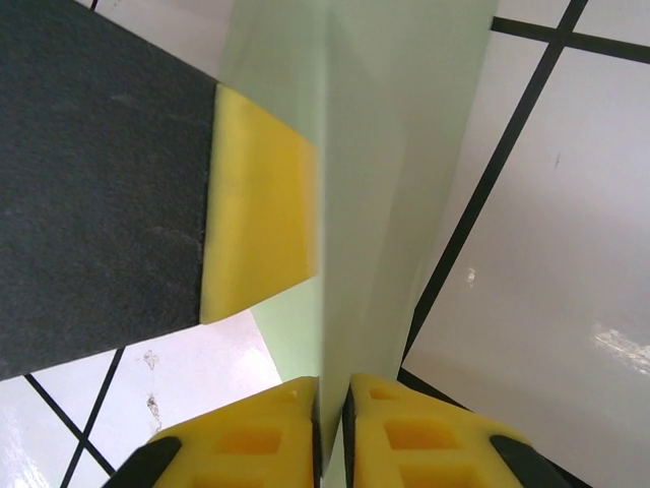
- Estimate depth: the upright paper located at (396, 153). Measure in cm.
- Approximately 11.8 centimeters.
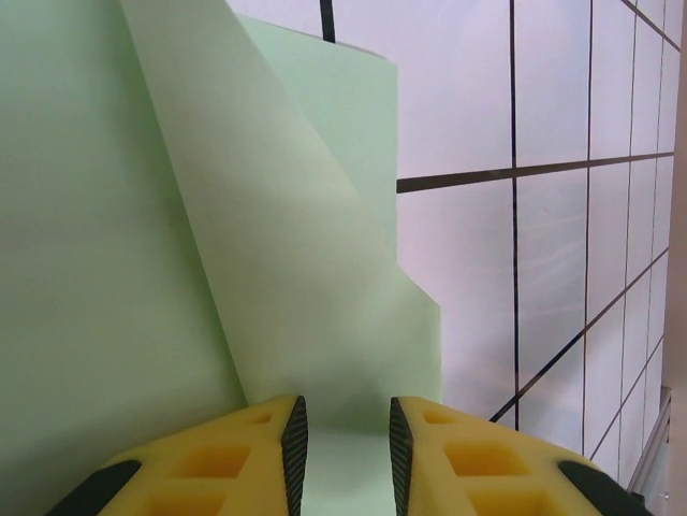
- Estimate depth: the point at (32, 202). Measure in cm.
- Approximately 6.1 centimeters.
